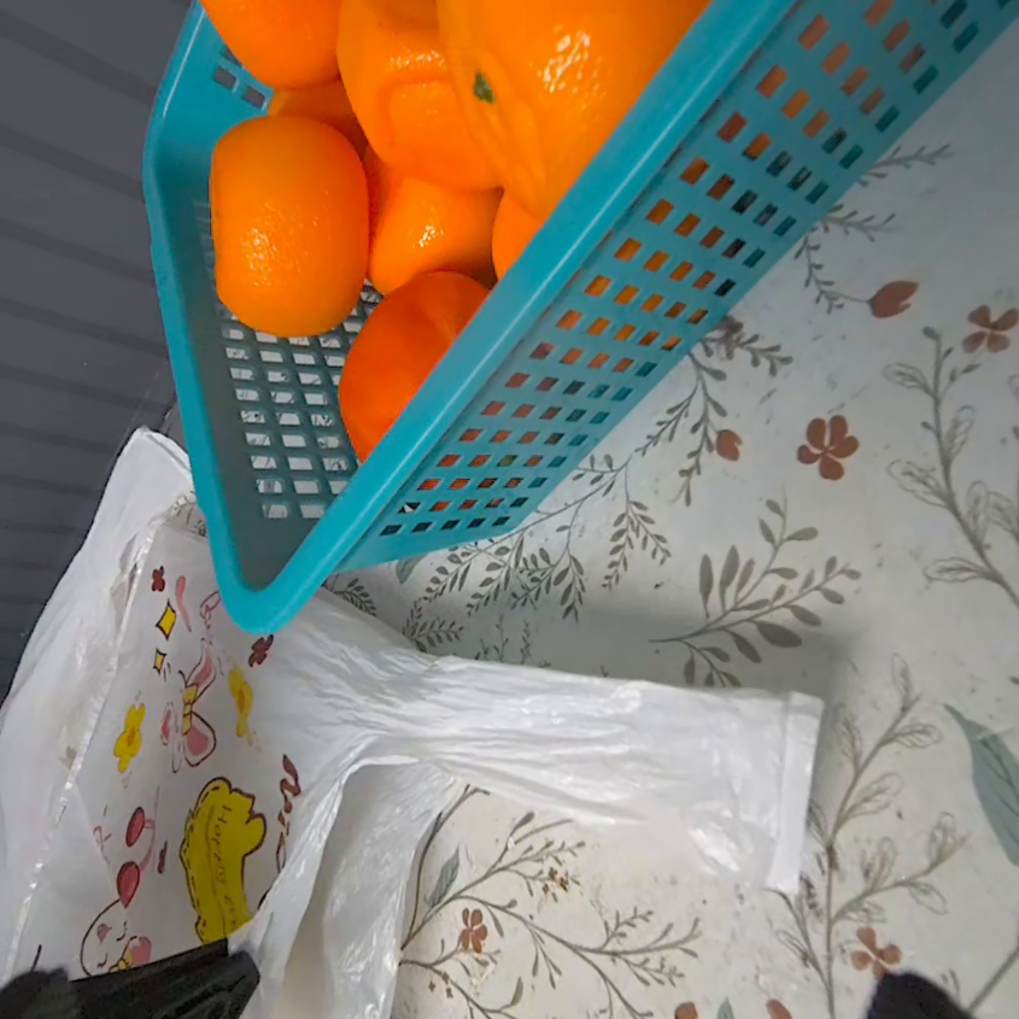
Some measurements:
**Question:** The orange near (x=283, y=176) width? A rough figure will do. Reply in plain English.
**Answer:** Roughly 5 centimetres.

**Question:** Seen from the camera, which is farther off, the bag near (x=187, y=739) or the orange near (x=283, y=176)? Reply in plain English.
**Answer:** The bag, by depth.

